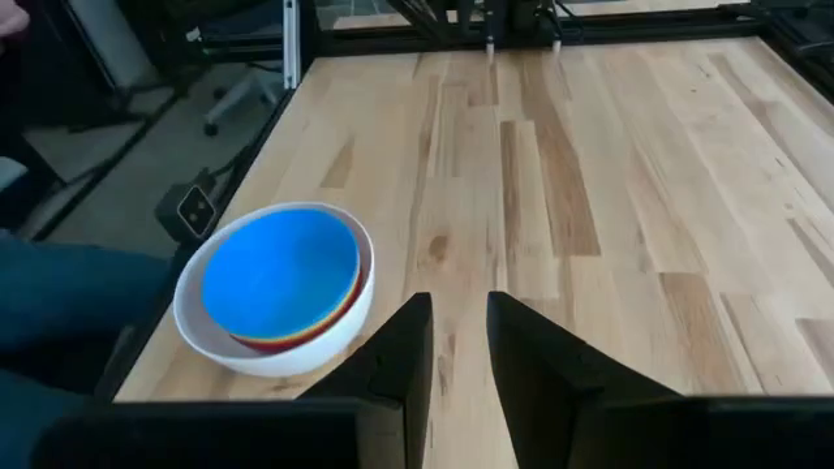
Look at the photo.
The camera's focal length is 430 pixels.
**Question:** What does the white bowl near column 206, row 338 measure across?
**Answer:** 157 mm

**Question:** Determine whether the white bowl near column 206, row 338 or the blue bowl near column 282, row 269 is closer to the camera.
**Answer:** the white bowl

